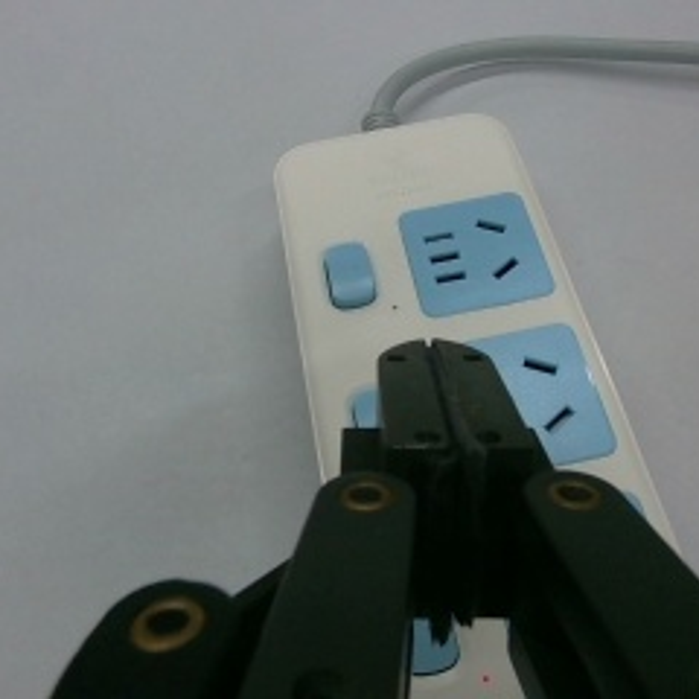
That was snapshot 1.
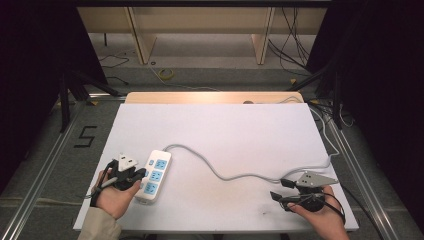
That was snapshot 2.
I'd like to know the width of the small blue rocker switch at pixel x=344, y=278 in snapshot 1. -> The breadth of the small blue rocker switch at pixel x=344, y=278 in snapshot 1 is about 1.2 centimeters.
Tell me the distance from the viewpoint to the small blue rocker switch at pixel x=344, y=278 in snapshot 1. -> The z-distance from the camera to the small blue rocker switch at pixel x=344, y=278 in snapshot 1 is 16.0 centimeters.
